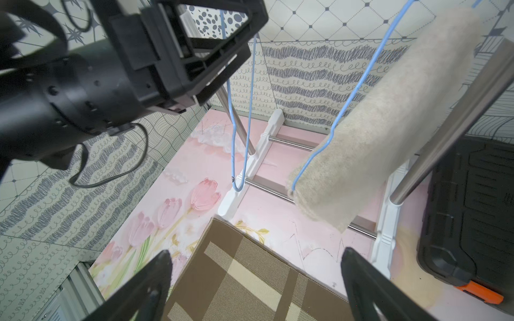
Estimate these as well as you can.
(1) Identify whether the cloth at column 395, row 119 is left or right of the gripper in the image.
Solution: Right
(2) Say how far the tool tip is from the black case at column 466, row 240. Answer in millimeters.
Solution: Approximately 414 mm
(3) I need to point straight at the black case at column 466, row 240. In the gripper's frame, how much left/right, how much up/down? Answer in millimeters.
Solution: Right 351 mm, then down 160 mm
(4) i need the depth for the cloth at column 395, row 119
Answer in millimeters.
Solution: Approximately 220 mm
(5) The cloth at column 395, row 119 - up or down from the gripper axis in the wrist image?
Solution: Up
